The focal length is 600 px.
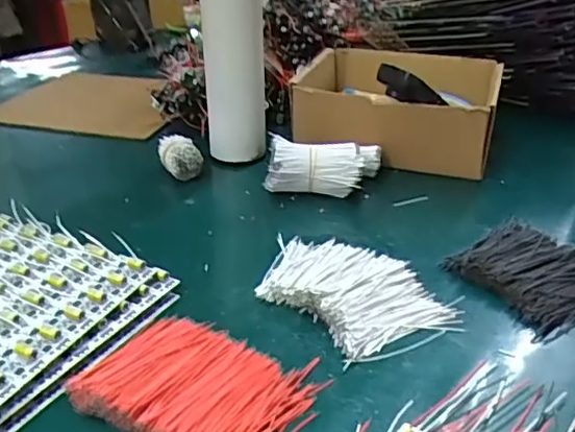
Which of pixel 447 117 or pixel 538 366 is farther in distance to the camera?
pixel 447 117

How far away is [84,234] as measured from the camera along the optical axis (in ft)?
1.64

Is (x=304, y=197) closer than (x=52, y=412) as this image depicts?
No

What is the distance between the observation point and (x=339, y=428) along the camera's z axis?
34.7 centimetres

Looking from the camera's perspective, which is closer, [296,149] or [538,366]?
[538,366]

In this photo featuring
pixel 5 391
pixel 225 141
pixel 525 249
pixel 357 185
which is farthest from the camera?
pixel 225 141

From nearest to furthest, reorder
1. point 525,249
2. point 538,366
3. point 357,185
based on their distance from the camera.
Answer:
1. point 538,366
2. point 525,249
3. point 357,185

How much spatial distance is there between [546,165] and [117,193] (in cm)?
49.0

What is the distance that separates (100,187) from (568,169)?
51.8 centimetres

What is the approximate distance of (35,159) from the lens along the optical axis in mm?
682

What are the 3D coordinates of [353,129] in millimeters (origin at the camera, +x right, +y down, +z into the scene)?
(72, -93, 648)

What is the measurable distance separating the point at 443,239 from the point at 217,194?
0.24 meters

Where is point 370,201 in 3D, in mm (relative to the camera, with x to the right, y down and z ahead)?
(84, -14, 606)

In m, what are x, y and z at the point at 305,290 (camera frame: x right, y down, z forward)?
(0.013, 0.055, 0.440)

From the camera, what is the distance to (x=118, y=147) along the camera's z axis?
0.75 metres

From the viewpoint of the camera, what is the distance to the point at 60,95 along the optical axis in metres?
0.90

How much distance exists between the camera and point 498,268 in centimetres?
46.1

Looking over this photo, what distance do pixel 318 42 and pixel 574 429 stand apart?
0.65m

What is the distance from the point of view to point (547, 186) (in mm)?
647

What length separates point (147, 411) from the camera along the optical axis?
13.44 inches

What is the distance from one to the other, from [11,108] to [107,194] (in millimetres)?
428

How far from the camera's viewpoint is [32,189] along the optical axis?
0.59m

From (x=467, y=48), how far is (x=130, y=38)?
70.9 cm
